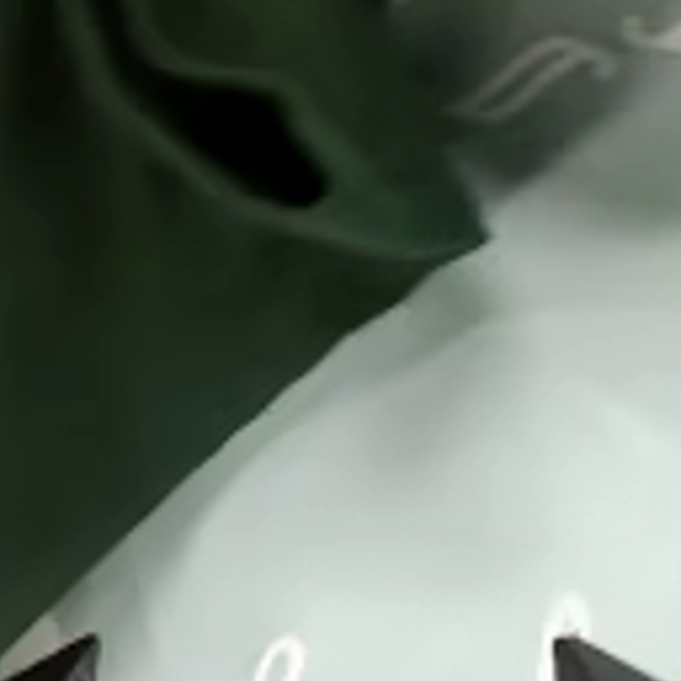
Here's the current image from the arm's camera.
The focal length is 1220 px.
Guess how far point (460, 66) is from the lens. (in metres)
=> 0.219 m
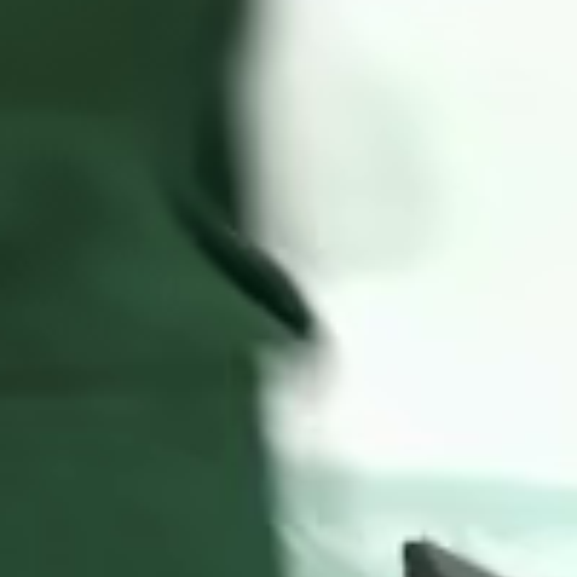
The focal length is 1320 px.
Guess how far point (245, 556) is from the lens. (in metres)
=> 0.304 m
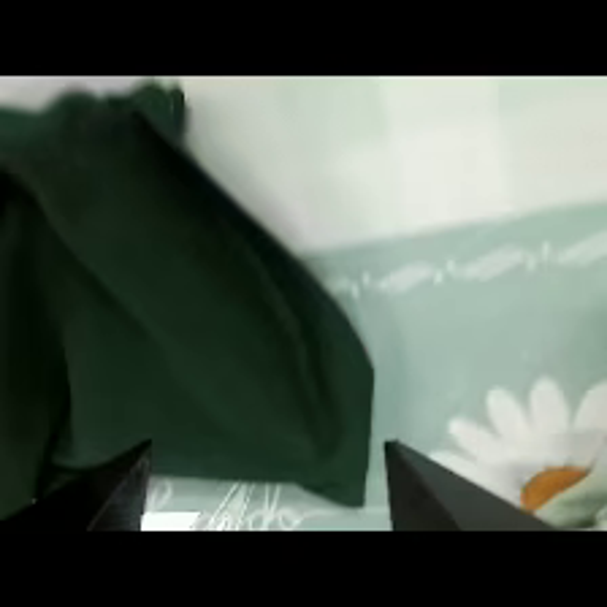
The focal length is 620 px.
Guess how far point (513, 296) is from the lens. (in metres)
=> 0.267 m
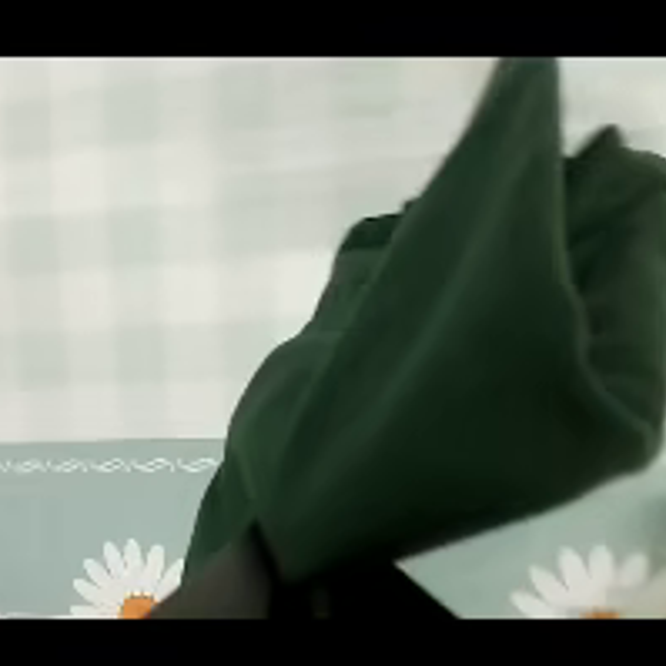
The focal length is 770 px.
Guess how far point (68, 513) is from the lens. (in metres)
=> 0.567 m
